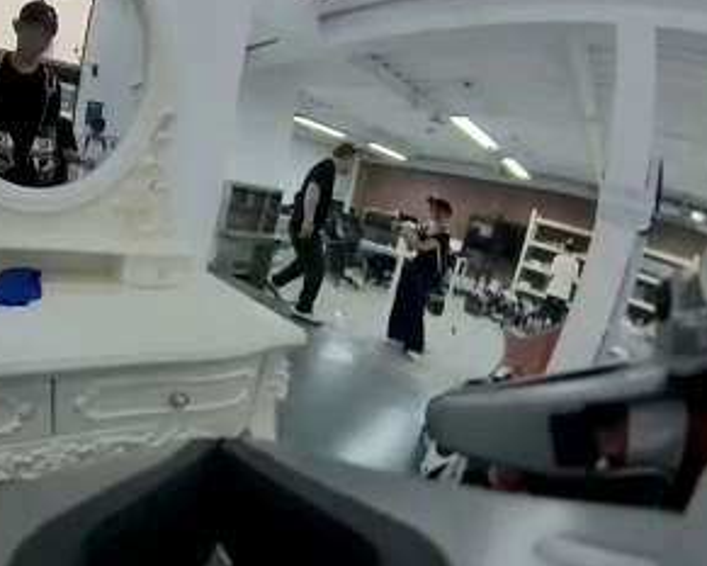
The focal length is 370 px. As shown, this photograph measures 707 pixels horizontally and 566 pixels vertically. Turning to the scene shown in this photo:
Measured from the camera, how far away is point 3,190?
1.547 ft

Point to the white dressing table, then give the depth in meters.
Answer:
(6, 409), 0.327 meters

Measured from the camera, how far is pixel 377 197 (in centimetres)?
577.0

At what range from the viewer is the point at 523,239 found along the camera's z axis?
5.690 m

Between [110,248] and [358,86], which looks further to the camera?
[358,86]

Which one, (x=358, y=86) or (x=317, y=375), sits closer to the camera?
(x=317, y=375)

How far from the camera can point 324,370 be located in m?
2.421

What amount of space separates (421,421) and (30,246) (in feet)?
6.829

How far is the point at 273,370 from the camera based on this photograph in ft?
2.400

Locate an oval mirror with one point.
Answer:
(42, 83)

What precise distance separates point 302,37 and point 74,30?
2677mm

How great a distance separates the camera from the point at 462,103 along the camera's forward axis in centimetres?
418.2

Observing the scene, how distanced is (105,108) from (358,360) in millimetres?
2413

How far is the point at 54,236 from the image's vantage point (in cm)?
56.5

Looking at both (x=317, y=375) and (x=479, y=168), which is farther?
(x=479, y=168)

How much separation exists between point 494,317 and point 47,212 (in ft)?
18.683

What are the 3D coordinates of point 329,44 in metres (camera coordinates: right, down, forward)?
(-0.078, -1.991, 2.806)

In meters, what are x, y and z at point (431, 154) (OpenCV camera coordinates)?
(1.303, -2.001, 5.922)

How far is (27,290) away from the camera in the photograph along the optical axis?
466 mm
